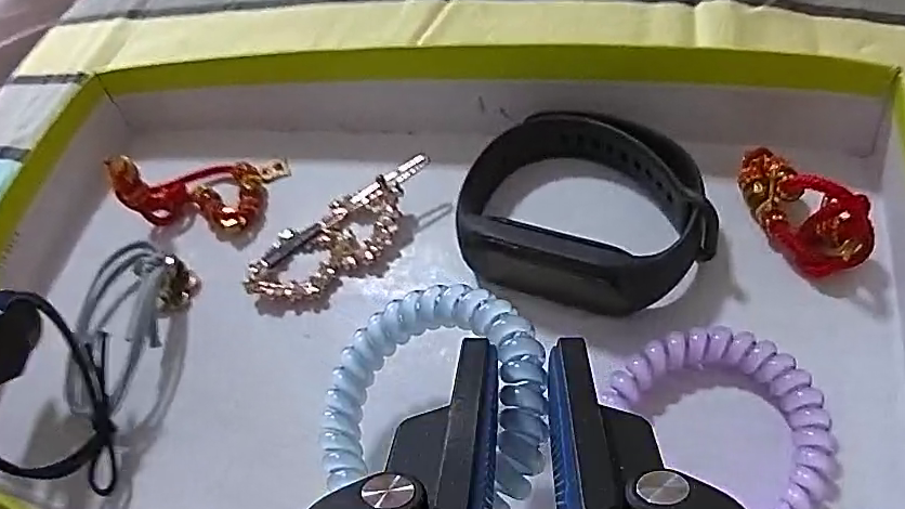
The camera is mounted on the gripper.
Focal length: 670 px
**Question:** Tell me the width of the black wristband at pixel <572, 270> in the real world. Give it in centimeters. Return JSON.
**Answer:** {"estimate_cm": 6.7}

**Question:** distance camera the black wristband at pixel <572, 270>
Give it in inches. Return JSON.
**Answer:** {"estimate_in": 6.0}

